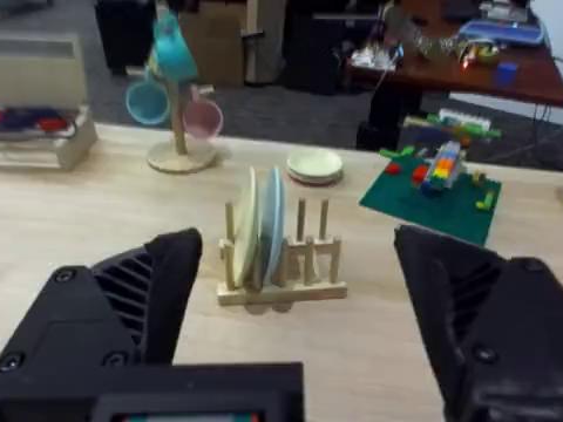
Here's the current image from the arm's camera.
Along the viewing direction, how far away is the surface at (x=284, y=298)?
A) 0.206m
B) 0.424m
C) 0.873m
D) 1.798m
B
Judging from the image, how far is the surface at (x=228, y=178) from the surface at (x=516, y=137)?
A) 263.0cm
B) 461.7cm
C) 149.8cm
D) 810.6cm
A
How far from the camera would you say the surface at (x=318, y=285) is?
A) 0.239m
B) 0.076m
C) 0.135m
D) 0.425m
D
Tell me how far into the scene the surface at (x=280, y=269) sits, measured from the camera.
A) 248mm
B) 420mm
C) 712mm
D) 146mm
B
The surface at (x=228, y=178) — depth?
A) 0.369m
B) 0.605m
B
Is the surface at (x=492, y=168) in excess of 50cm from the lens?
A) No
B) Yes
B
